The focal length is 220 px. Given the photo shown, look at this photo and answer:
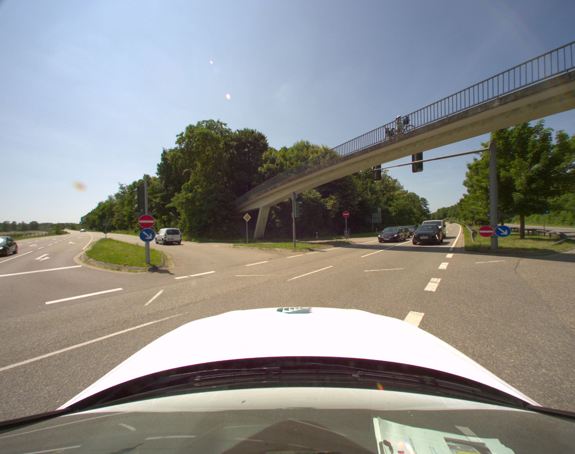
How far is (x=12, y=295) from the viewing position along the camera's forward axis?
5.92 m

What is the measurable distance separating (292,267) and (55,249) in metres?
24.2

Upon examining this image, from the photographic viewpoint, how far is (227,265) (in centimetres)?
978

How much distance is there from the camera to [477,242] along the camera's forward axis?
47.2 feet

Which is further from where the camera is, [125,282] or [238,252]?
[238,252]

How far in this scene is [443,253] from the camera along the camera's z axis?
10.9 m

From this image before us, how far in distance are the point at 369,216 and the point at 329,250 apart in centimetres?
3183

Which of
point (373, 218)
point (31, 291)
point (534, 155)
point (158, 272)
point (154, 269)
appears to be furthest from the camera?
point (373, 218)

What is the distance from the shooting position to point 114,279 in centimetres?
727

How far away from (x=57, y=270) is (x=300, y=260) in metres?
10.8

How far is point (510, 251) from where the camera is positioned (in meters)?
10.2

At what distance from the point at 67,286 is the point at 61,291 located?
37.6 inches

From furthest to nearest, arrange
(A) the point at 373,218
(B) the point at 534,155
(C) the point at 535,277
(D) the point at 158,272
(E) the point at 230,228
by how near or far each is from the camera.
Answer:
(A) the point at 373,218 → (E) the point at 230,228 → (B) the point at 534,155 → (D) the point at 158,272 → (C) the point at 535,277

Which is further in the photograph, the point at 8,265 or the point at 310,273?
the point at 8,265

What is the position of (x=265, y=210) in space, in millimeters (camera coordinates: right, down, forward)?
(-3400, -2033, 28131)

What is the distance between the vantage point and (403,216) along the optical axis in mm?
63007

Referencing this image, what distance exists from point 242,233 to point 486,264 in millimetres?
29479

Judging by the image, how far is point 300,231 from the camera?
31541 mm

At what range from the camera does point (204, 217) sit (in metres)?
30.2

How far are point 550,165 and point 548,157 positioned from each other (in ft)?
4.17

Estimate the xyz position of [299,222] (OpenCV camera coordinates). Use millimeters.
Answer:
(1063, -511, 29940)

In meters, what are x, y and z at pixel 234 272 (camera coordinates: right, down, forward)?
(-2.17, 1.75, 8.23)

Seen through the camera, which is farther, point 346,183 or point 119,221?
point 119,221
